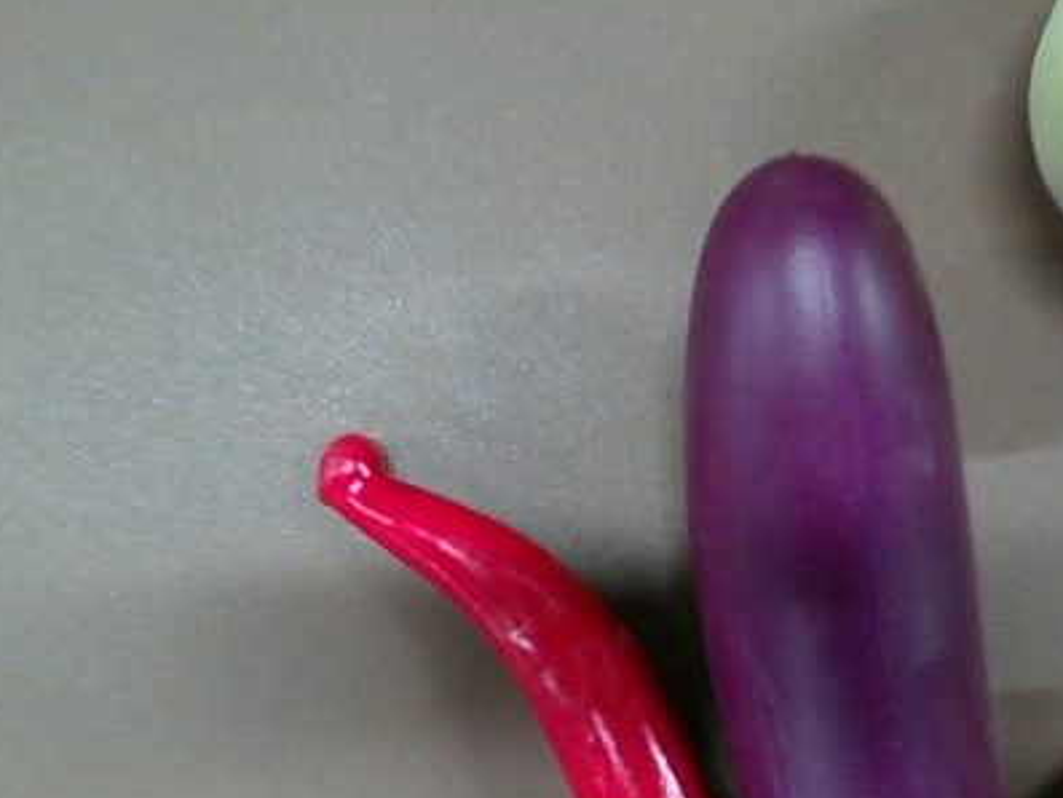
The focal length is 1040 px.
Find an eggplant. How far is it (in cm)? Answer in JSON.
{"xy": [826, 558], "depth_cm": 13.8}
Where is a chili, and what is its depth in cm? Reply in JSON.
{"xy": [574, 662], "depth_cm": 16.0}
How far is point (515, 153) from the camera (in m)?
0.171
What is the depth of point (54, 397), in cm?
16.4
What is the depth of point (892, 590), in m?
0.140
